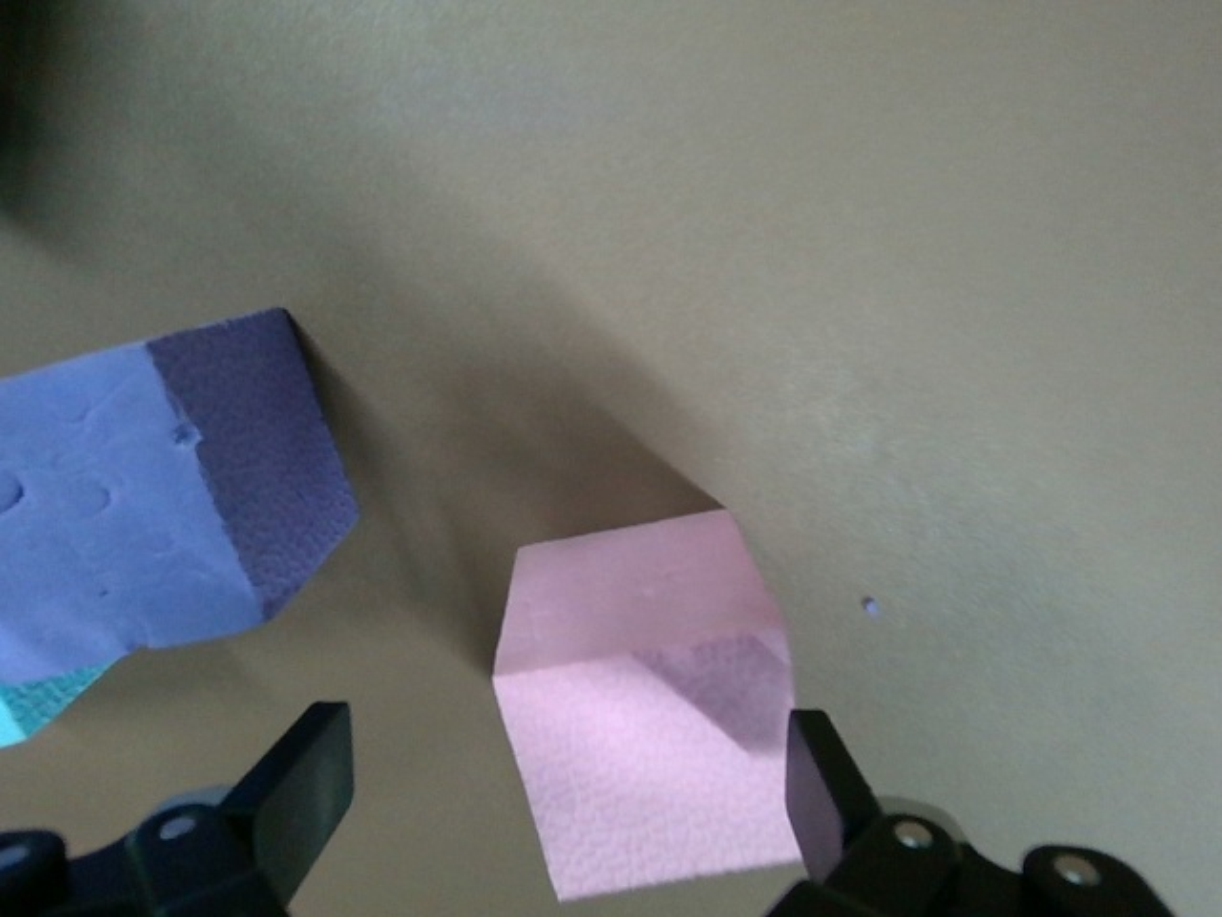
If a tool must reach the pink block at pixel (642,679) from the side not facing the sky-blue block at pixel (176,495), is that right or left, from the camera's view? Right
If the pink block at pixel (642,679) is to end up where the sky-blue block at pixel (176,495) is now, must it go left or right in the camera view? Left
